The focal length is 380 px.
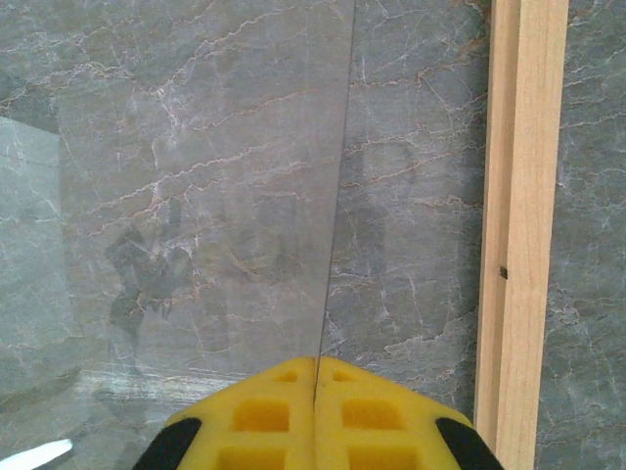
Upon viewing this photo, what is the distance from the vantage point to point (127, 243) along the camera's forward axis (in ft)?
0.625

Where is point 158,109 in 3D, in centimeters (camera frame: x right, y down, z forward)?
(-7.4, -5.8, 17.9)

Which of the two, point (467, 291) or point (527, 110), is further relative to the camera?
point (467, 291)

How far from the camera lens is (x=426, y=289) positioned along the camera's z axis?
18.9 centimetres

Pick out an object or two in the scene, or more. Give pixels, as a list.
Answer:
- clear pane [197, 246]

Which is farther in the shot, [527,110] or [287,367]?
[527,110]

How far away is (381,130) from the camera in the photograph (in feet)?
0.578

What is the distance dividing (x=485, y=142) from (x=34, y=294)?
23.7 centimetres

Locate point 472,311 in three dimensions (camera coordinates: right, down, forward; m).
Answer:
(0.078, 0.040, 0.190)

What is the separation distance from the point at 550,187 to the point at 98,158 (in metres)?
0.203

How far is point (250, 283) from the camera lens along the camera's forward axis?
19.1 cm

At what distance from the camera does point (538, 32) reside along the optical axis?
0.145 meters

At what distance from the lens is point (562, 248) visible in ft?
0.599

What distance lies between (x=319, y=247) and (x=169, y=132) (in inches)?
3.53

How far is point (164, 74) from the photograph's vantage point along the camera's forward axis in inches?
6.92

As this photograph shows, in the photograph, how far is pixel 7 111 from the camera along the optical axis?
0.596ft

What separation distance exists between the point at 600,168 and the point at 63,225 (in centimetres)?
26.0

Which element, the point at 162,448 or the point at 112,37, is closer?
the point at 162,448
